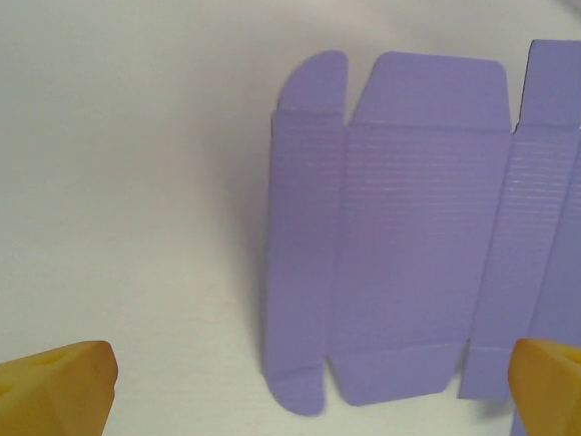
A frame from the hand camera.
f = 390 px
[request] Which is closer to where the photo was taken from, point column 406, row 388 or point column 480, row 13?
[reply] Point column 406, row 388
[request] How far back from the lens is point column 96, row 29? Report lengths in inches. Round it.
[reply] 9 inches
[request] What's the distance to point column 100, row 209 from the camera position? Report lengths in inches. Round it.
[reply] 8 inches
